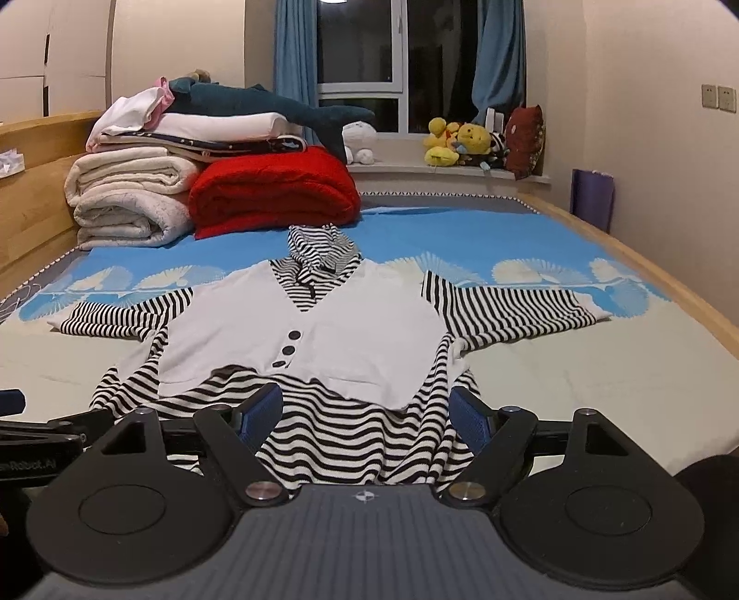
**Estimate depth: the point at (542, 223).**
Around 117.8 cm.

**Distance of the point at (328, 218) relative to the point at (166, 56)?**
Around 131.6 cm.

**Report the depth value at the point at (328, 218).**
Around 110.9 cm.

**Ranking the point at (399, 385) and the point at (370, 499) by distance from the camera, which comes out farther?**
The point at (399, 385).

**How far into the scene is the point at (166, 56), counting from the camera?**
Around 115.1 cm.

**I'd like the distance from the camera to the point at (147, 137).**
Around 95.8 cm.

